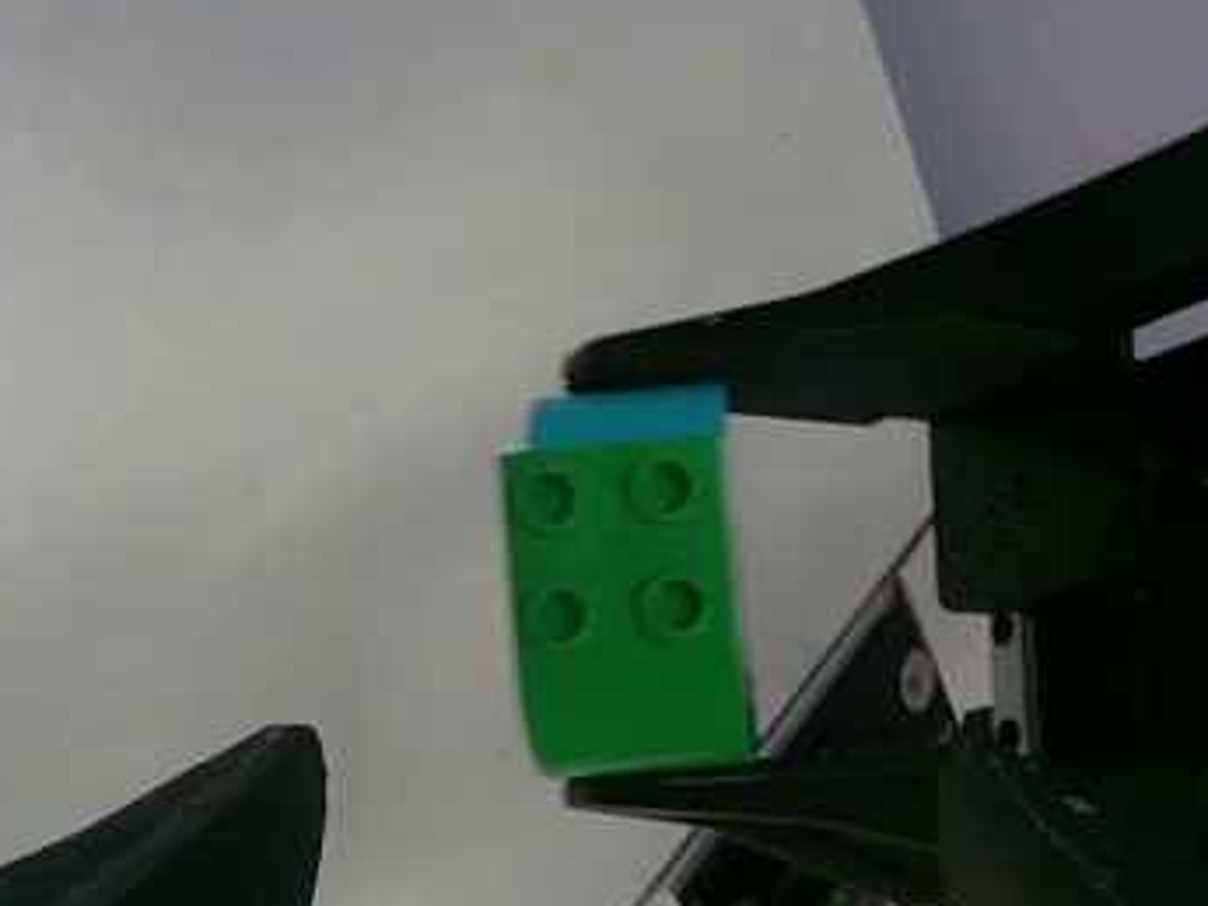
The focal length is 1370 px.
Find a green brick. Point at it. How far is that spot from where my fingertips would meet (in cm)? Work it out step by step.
Where the fingertips would meet: pixel (621, 759), depth ≈ 14.9 cm
Green brick: pixel (621, 554), depth ≈ 18.9 cm
Forward = object depth − fingertip depth = 18.9 − 14.9 = 4.0 cm
Right of the fingertips ≈ -0.1 cm
Down from the fingertips ≈ -2.4 cm
Straight-line distance = √(forward² + right² + down²) = √(4.0² + (-0.1)² + (-2.4)²) = 4.7 cm
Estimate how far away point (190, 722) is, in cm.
38.7
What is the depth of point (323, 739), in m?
0.421
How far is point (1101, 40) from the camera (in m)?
0.637
